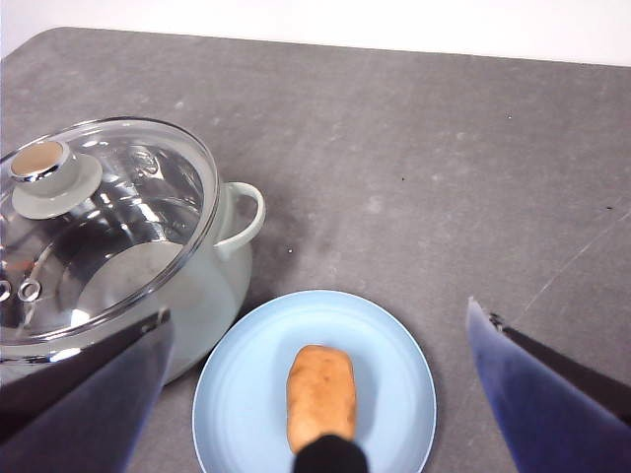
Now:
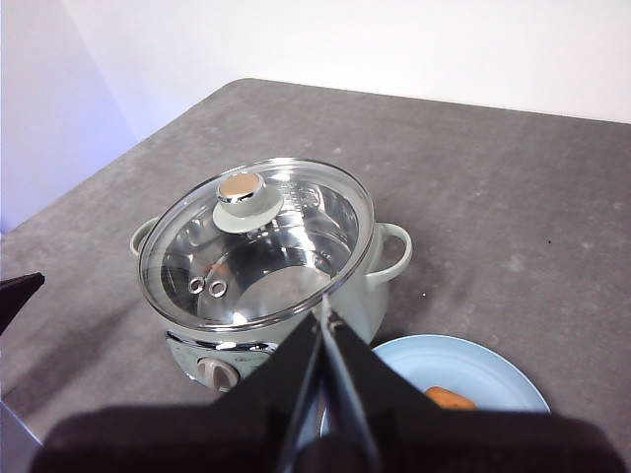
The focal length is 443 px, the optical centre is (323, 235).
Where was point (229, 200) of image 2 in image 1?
[27, 179]
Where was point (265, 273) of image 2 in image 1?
[108, 257]
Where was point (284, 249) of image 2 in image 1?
[125, 226]
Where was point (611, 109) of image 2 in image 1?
[447, 41]
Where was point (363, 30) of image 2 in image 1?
out of view
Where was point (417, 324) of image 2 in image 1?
[286, 283]
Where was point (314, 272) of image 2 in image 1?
[164, 246]
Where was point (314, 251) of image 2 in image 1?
[161, 223]
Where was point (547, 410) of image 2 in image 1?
[415, 345]
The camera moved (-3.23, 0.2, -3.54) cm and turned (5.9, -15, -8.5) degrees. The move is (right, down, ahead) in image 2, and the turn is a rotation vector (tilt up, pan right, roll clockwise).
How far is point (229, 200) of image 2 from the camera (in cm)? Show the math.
In image 1: (27, 179)
Lens distortion: small
Corrected for the turn = (27, 179) rotated by (-5.9, 15, 8.5) degrees = (181, 199)
Shift in x = 181 − 229 = -48 px
Pixels from centre = 181 − 323 = -142 px
Depth = (focal length × move right − pixels from centre × move ahead) ÷ shift = (443 × (-3.23) − (-142) × (-3.54)) ÷ (-48) = (-1430.89 − 502.68) ÷ (-48) = -1933.57 ÷ (-48) = 40.3 cm
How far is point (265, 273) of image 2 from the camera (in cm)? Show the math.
In image 1: (108, 257)
Lens distortion: small
Corrected for the turn = (108, 257) rotated by (-5.9, 15, 8.5) degrees = (233, 278)
Shift in x = 233 − 265 = -32 px
Pixels from centre = 233 − 323 = -90 px
Depth = (focal length × move right − pixels from centre × move ahead) ÷ shift = (443 × (-3.23) − (-90) × (-3.54)) ÷ (-32) = (-1430.89 − 318.6) ÷ (-32) = -1749.49 ÷ (-32) = 54.7 cm
